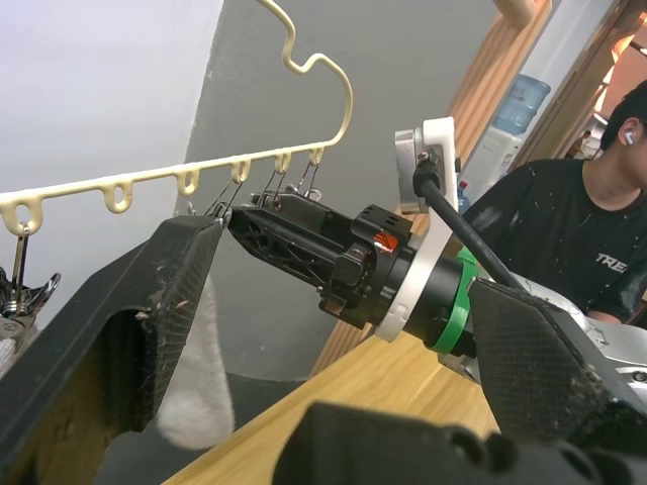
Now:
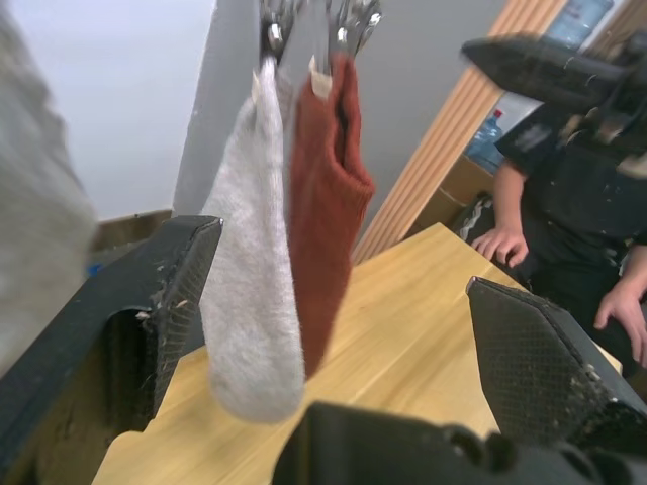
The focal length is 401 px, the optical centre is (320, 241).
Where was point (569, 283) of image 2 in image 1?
hidden
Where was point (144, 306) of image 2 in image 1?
on the gripper
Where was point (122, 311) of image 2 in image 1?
on the gripper
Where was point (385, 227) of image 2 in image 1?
hidden
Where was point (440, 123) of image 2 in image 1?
hidden
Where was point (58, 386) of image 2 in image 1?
on the gripper
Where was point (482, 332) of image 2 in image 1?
on the gripper
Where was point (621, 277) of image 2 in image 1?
hidden
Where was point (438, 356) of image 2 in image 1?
hidden
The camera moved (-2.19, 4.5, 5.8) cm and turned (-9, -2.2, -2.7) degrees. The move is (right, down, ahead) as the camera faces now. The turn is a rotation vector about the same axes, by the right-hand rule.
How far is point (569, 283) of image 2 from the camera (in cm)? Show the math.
In image 1: hidden, so can't triangulate
Depth ≈ 94.3 cm
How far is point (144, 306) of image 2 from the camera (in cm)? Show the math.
In image 1: it moves with the camera, so can't triangulate
Depth ≈ 6.3 cm
